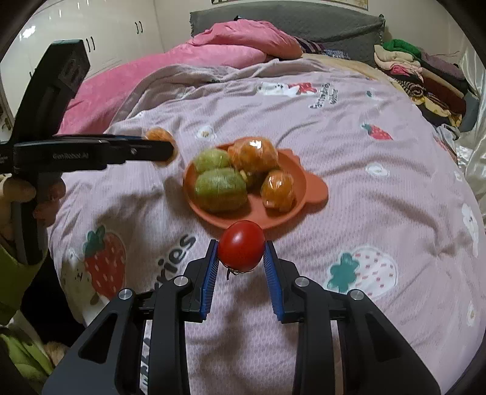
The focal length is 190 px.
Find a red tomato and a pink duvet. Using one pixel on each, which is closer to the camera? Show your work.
Red tomato: at (241, 245), depth: about 10.4 cm
Pink duvet: at (202, 54), depth: about 46.9 cm
Depths: 10.4 < 46.9
Answer: red tomato
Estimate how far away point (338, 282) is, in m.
0.132
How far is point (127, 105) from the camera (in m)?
0.356
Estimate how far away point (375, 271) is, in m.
0.128
